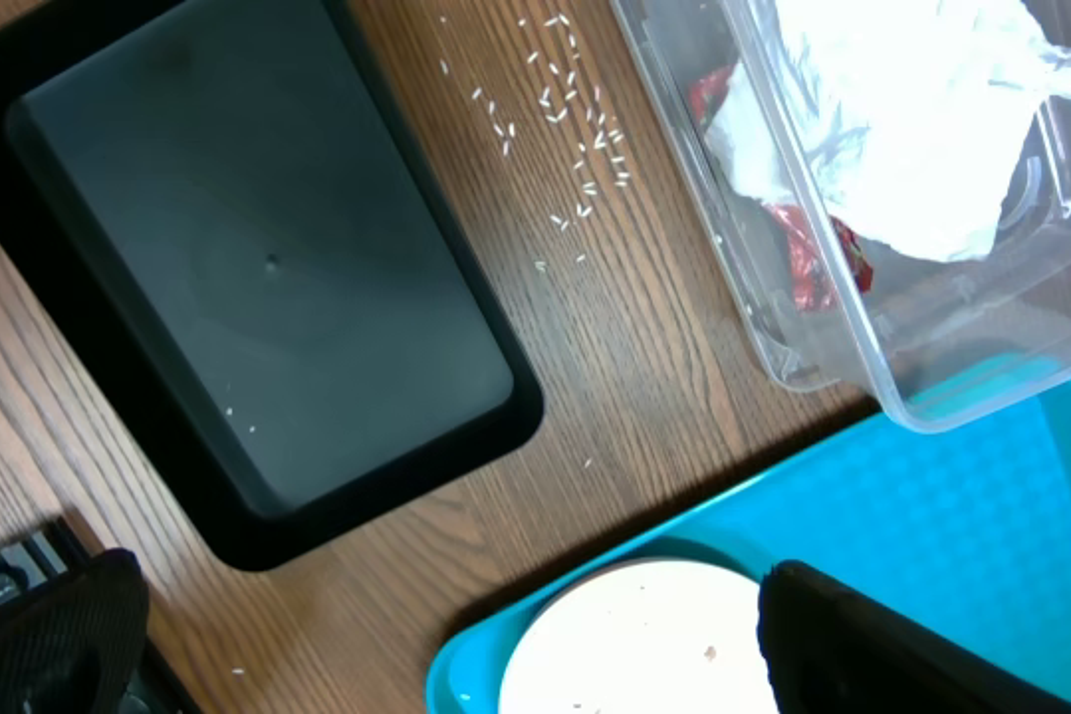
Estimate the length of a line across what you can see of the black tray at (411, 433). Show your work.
Real size ≈ 19.0 cm
Opposite edges: (65, 335), (418, 154)
Apparent size = √((418 - 65)² + (335 - 154)²) = 397 px
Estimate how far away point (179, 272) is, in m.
0.33
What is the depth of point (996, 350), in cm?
34.8
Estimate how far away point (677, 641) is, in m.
0.39
